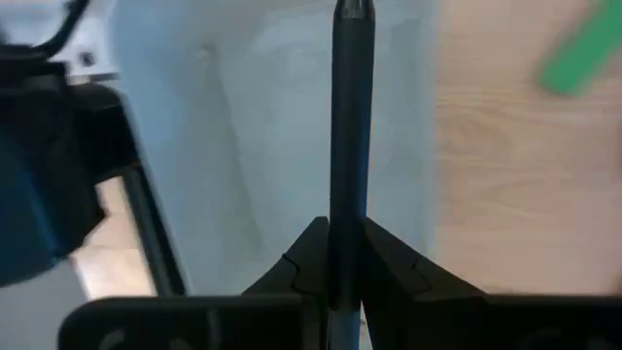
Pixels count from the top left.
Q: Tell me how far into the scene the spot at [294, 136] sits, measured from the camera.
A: The spot at [294, 136] sits 22.3 centimeters from the camera.
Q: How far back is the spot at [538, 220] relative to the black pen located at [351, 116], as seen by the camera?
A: The depth offset of the spot at [538, 220] relative to the black pen located at [351, 116] is 13.3 centimeters.
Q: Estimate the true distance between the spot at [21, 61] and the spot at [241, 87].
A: The segment joining the spot at [21, 61] and the spot at [241, 87] has a length of 12.5 centimeters.
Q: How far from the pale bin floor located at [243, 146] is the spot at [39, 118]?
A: Measured point to point, the spot at [39, 118] and the pale bin floor located at [243, 146] are 13.6 centimeters apart.
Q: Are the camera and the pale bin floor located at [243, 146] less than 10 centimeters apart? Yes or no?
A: No
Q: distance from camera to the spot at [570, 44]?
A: From the lens, the spot at [570, 44] is about 16.5 centimeters away.
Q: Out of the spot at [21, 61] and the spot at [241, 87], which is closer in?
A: Of the spot at [21, 61] and the spot at [241, 87], the shallower in depth is the spot at [21, 61].
